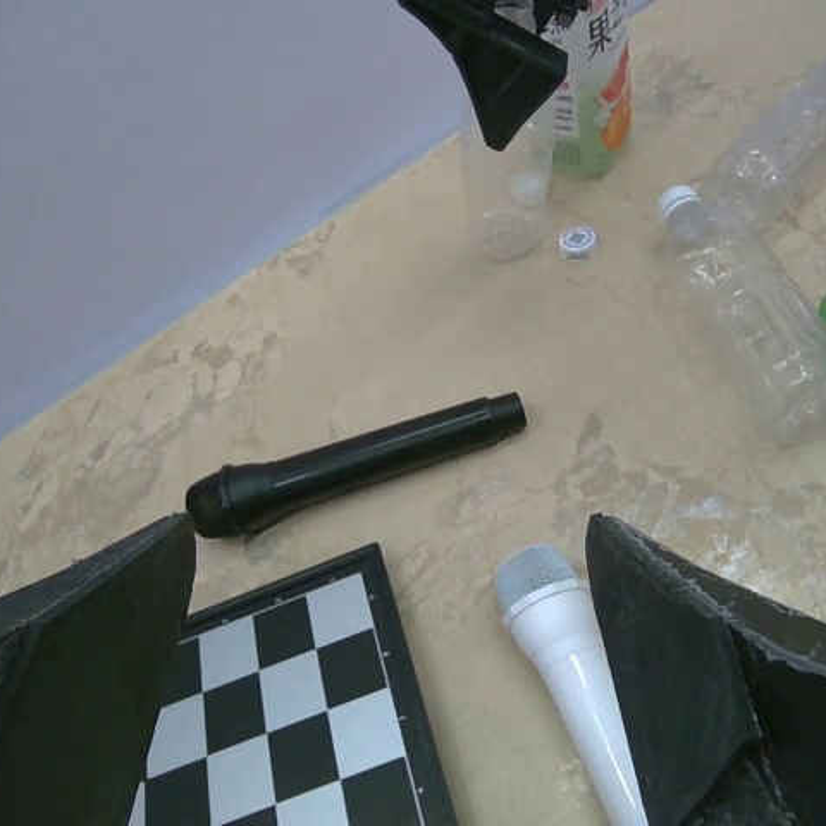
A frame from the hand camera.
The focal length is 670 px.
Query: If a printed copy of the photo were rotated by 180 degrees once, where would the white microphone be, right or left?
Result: left
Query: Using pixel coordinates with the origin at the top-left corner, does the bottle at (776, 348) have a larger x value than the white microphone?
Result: yes
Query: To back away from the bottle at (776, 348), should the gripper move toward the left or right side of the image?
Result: left
